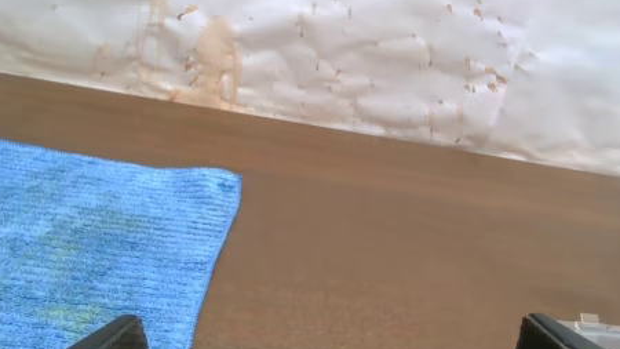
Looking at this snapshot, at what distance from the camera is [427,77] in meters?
0.574

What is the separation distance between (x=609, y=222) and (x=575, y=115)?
161 millimetres

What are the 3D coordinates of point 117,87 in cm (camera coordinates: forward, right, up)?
(58.0, -24.7, 11.2)

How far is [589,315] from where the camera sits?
1.201 feet

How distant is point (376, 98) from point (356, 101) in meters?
0.027

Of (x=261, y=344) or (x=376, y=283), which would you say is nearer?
(x=261, y=344)

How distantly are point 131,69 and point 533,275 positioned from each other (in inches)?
20.22

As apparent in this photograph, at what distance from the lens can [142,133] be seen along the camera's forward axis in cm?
49.6

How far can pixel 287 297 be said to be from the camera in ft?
1.076

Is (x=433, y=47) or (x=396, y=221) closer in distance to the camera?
(x=396, y=221)

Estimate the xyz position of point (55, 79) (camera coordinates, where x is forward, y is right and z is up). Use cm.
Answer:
(57.5, -32.4, 12.1)

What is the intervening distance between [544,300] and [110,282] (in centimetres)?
34.5

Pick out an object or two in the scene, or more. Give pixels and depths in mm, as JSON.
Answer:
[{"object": "cloth", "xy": [28, 258], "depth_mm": 313}]

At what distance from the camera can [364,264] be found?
1.233 feet

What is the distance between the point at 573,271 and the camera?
1.370 feet

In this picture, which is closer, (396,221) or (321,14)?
(396,221)

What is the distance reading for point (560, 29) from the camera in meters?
0.545

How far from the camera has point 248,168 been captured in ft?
1.549
